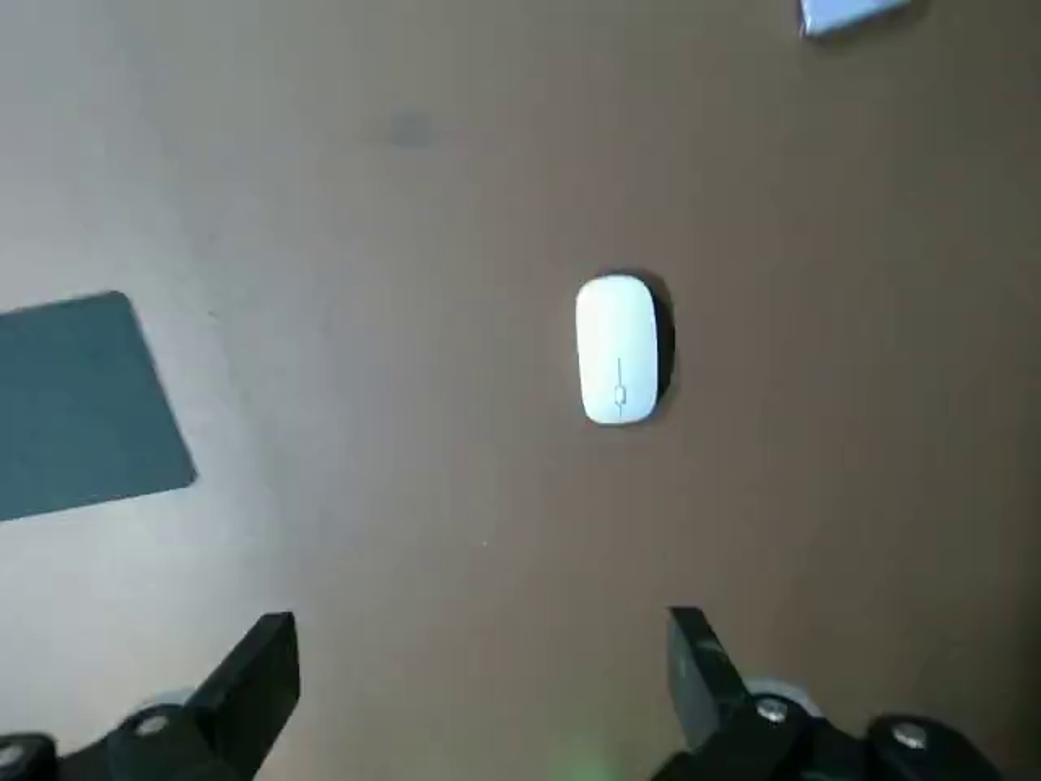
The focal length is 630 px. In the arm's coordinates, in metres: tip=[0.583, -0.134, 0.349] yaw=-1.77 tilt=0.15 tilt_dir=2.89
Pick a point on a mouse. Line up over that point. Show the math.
Mouse: pixel (615, 321)
Spot straight below the gripper: (516, 346)
Gap right in the image ≈ 0.074 m
Gap up in the image ≈ 0.022 m
Image right, in the arm's axes = (cos(yaw), sin(yaw)) = (cos(-1.77), sin(-1.77)) = (-0.198, -0.980)
Image up, in the arm's axes = (-sin(yaw), cos(yaw)) = (0.980, -0.198)
Move = gap right × image right + gap up × image up = 0.074 × (-0.198, -0.980) + 0.022 × (0.980, -0.198) = (0.007, -0.077) m
Target = tip + move = (0.583, -0.134) + (0.007, -0.077) = (0.590, -0.211) m
Length of the move = √(0.007² + (-0.077)²) = 0.077 m
Lined up already (within 0.02 m)? 0.077 ≥ 0.02, so no
